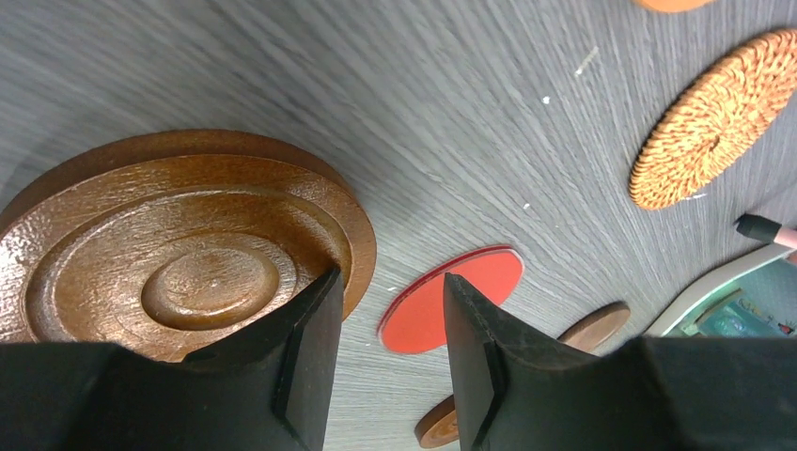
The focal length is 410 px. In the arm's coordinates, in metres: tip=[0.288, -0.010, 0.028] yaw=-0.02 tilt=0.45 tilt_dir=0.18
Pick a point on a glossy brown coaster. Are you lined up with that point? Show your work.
Glossy brown coaster: pixel (170, 235)
Spot straight below the gripper: (381, 262)
Error right in the picture ≈ -0.060 m
Error up in the picture ≈ 0.042 m
Picture right, in the arm's axes = (cos(yaw), sin(yaw)) = (cos(-0.02), sin(-0.02)) = (1.000, -0.020)
Picture up, in the arm's axes = (-sin(yaw), cos(yaw)) = (0.020, 1.000)
Move = error right × picture right + error up × picture up = -0.060 × (1.000, -0.020) + 0.042 × (0.020, 1.000) = (-0.059, 0.043) m
New position = tip + move = (0.288, -0.010) + (-0.059, 0.043) = (0.229, 0.033) m
Length of the move = √((-0.059)² + 0.043²) = 0.073 m
Lined up (within 0.02 m)? 0.073 ≥ 0.02, so no
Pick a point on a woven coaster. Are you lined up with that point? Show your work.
Woven coaster: pixel (723, 113)
Spot straight below the gripper: (381, 262)
Error right in the picture ≈ 0.176 m
Error up in the picture ≈ 0.023 m
Picture right, in the arm's axes = (cos(yaw), sin(yaw)) = (cos(-0.02), sin(-0.02)) = (1.000, -0.020)
Picture up, in the arm's axes = (-sin(yaw), cos(yaw)) = (0.020, 1.000)
Move = error right × picture right + error up × picture up = 0.176 × (1.000, -0.020) + 0.023 × (0.020, 1.000) = (0.176, 0.019) m
New position = tip + move = (0.288, -0.010) + (0.176, 0.019) = (0.464, 0.009) m
Length of the move = √(0.176² + 0.019²) = 0.177 m
Lined up (within 0.02 m)? 0.177 ≥ 0.02, so no
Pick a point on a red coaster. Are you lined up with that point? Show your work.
Red coaster: pixel (411, 331)
Spot straight below the gripper: (381, 262)
Error right in the picture ≈ 0.019 m
Error up in the picture ≈ -0.076 m
Picture right, in the arm's axes = (cos(yaw), sin(yaw)) = (cos(-0.02), sin(-0.02)) = (1.000, -0.020)
Picture up, in the arm's axes = (-sin(yaw), cos(yaw)) = (0.020, 1.000)
Move = error right × picture right + error up × picture up = 0.019 × (1.000, -0.020) + (-0.076) × (0.020, 1.000) = (0.017, -0.076) m
New position = tip + move = (0.288, -0.010) + (0.017, -0.076) = (0.305, -0.086) m
Length of the move = √(0.017² + (-0.076)²) = 0.078 m
Lined up (within 0.02 m)? 0.078 ≥ 0.02, so no
